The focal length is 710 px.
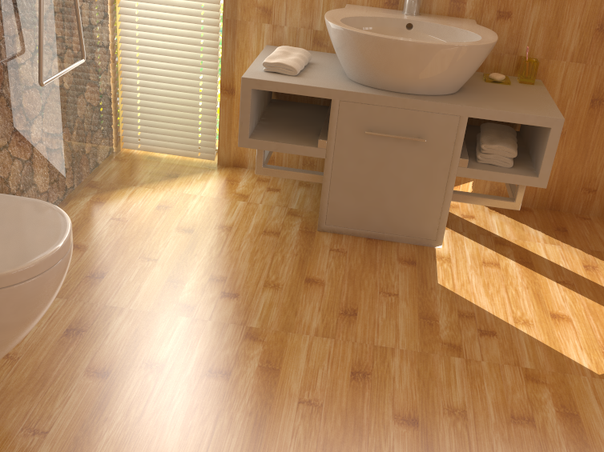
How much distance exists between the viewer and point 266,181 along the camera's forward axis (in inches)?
123

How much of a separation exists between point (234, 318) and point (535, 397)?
3.00 ft

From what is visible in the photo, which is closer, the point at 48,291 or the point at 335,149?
the point at 48,291

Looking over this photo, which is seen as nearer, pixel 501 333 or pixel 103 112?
pixel 501 333

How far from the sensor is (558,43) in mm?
2783

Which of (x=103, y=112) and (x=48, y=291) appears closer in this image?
(x=48, y=291)

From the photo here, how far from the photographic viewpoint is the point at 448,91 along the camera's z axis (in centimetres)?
253

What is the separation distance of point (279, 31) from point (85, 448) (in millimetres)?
1846

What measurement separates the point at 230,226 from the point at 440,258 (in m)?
0.81

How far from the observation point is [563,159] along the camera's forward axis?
9.83ft

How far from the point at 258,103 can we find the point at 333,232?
1.88 feet

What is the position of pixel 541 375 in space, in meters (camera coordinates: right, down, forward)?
(0.71, 0.44, 2.08)

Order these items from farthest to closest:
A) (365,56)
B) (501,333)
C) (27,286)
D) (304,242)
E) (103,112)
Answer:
(103,112) → (304,242) → (365,56) → (501,333) → (27,286)

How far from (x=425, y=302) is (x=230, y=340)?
0.69 m

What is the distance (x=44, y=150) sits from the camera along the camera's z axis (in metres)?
2.51

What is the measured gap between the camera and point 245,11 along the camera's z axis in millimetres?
2896

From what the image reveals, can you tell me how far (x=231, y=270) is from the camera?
8.03 ft

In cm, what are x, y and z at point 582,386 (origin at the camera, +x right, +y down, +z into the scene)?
(82, 47, 205)

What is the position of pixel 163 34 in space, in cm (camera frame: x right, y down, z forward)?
(-58, -80, 297)

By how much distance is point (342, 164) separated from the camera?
2.61m

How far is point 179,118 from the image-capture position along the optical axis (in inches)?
124

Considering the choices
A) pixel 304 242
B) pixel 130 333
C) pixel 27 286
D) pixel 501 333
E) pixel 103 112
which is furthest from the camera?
pixel 103 112

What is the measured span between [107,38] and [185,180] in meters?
0.66
